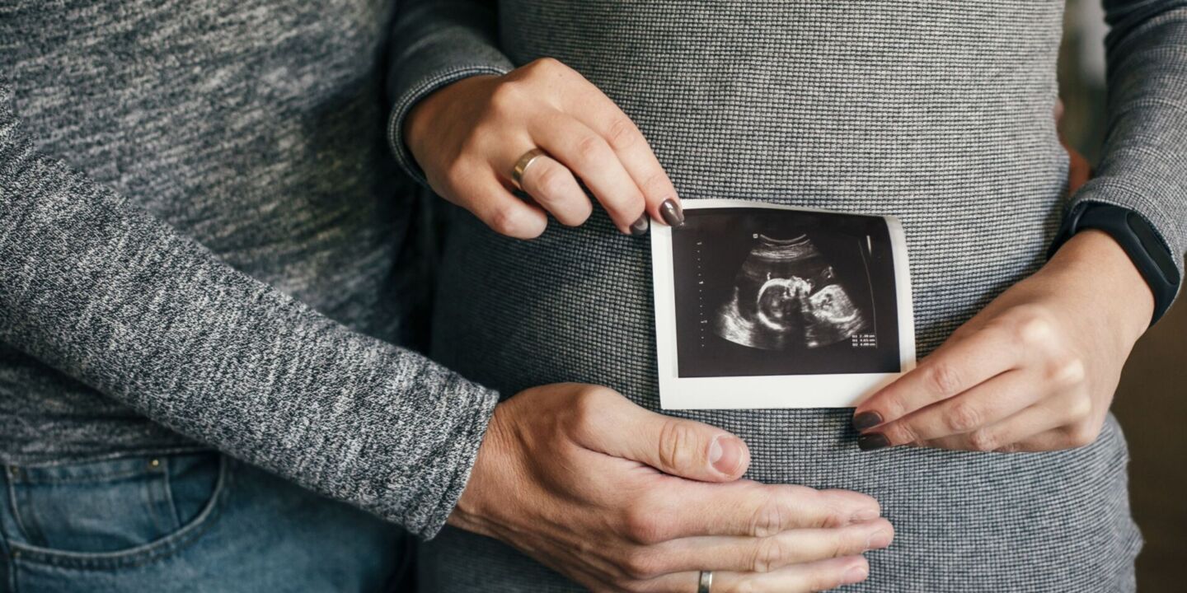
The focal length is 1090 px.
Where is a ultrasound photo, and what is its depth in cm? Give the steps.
Position in the image: (784, 296)
Opposite edges: (658, 286), (909, 305)
Apparent size = sqrt((909 - 658)^2 + (305 - 286)^2) = 252 px
Actual size: about 10.5 cm
Depth = focal length * actual size / apparent size = 1090 * 10.5 / 252 = 45.4 cm
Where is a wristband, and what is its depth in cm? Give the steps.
Position in the image: (1132, 243)
Opposite edges: (1076, 205), (1178, 285)
Apparent size = sqrt((1178 - 1076)^2 + (285 - 205)^2) = 130 px
Actual size: about 5.3 cm
Depth = focal length * actual size / apparent size = 1090 * 5.3 / 130 = 44.4 cm
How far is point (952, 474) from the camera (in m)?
0.463
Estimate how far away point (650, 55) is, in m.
0.467
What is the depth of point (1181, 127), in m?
0.475
